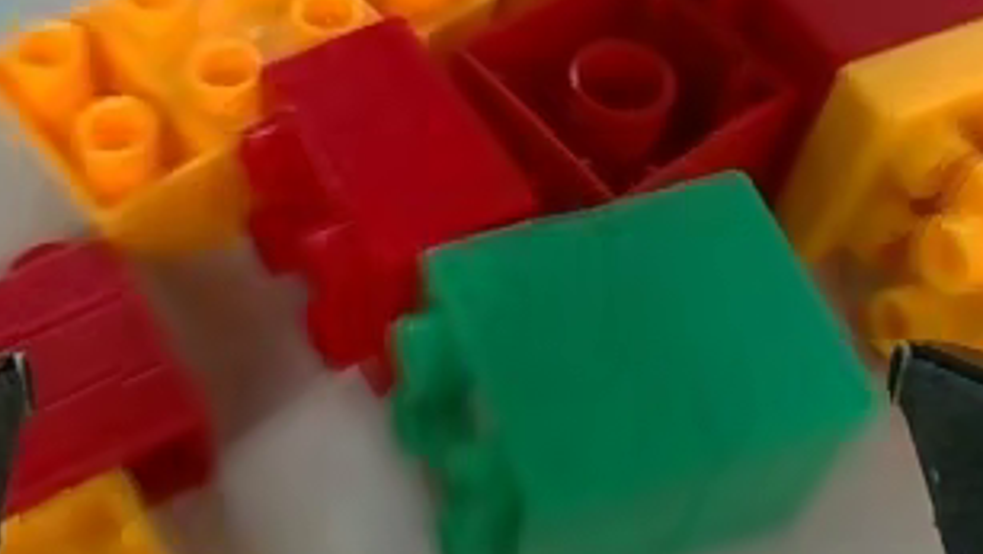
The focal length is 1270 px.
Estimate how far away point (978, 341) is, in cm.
14.2
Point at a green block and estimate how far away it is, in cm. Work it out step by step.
Position in the image: (632, 382)
Edges: (417, 457), (826, 307)
Apparent span = sqrt((826 - 417)^2 + (457 - 307)^2) = 436 px
Actual span: about 4.6 cm
Distance from the camera = focal length * actual span / apparent span = 1270 * 4.6 / 436 = 13.4 cm
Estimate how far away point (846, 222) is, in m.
0.16
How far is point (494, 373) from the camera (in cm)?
12.4
